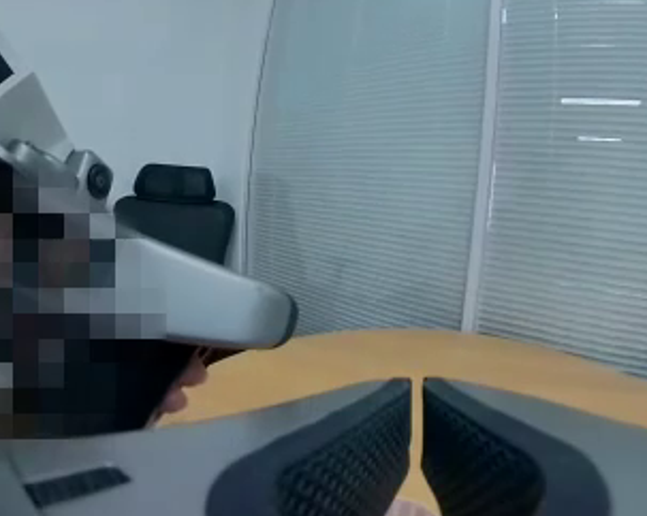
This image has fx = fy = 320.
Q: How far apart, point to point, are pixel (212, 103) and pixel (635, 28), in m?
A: Roughly 1.703 metres in a straight line.
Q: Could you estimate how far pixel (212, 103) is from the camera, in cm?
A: 150.7 centimetres from the camera.
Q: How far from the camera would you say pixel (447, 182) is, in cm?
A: It's 84.3 centimetres away.
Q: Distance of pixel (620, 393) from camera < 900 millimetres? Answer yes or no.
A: Yes.
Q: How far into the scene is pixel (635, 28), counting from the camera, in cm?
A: It's 41.8 centimetres away.
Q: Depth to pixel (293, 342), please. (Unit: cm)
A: Its depth is about 77.4 centimetres.
